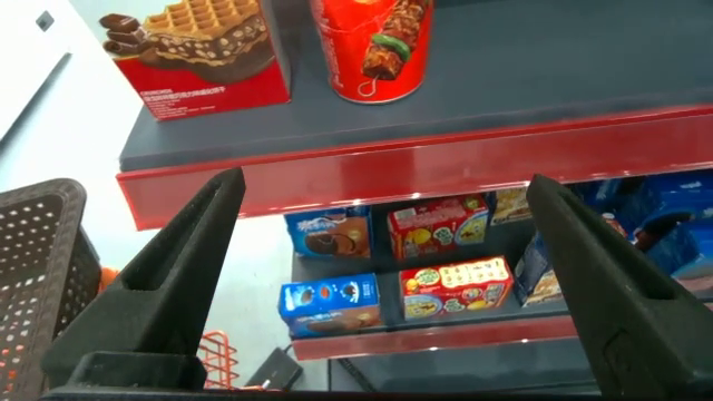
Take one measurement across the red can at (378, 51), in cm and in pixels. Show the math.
Real size ≈ 6.5 cm
Edge pixels: (324, 51), (428, 51)
Size in pixels = 428 - 324 = 104 px
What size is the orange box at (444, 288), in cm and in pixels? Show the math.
Real size ≈ 15.4 cm
Edge pixels: (401, 295), (511, 279)
Size in pixels = √((511 - 401)² + (295 - 279)²) = 111 px
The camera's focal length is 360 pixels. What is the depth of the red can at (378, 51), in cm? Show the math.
Distance = focal length × real size / size in pixels = 360 × 6.5 / 104 = 22.5 cm
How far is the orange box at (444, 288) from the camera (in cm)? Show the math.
Distance = focal length × real size / size in pixels = 360 × 15.4 / 111 = 49.9 cm
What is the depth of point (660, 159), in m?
0.231
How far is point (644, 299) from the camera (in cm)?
7.7
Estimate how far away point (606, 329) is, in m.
0.085
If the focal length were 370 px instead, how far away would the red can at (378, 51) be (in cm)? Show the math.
Distance = focal length × real size / size in pixels = 370 × 6.5 / 104 = 23.1 cm
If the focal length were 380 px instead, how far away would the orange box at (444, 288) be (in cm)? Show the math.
Distance = focal length × real size / size in pixels = 380 × 15.4 / 111 = 52.7 cm
